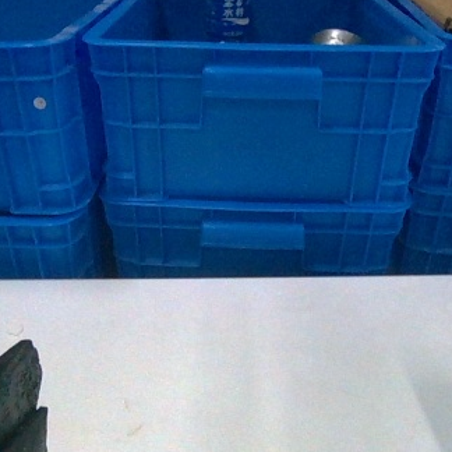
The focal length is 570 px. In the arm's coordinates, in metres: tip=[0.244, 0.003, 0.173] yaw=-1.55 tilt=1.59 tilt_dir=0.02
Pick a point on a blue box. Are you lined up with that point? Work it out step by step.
Blue box: pixel (279, 119)
Spot straight below the gripper: below the picture
Error right in the picture ~ 0.042 m
Error up in the picture ~ 0.418 m
Picture right, in the arm's axes = (cos(yaw), sin(yaw)) = (cos(-1.55), sin(-1.55)) = (0.021, -1.000)
Picture up, in the arm's axes = (-sin(yaw), cos(yaw)) = (1.000, 0.021)
Move = error right * picture right + error up * picture up = 0.042 * (0.021, -1.000) + 0.418 * (1.000, 0.021) = (0.419, -0.033) m
Goal = tip + move = (0.244, 0.003) + (0.419, -0.033) = (0.663, -0.030) m
Length of the move = sqrt(0.419**2 + (-0.033)**2) = 0.420 m
Lined up (within 0.02 m)? 0.420 >= 0.02, so no
